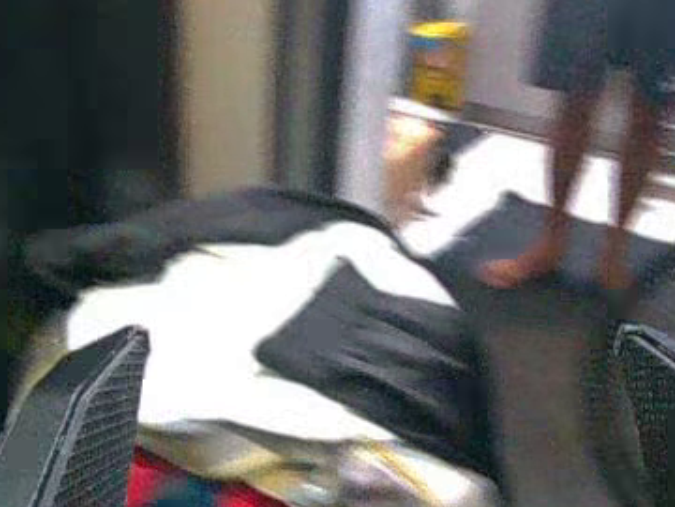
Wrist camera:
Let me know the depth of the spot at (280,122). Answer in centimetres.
approximately 129.4 centimeters
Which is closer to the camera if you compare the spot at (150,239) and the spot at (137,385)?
the spot at (137,385)
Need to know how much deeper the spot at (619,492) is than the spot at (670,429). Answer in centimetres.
approximately 60.5 centimeters
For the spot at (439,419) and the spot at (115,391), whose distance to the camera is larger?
the spot at (439,419)
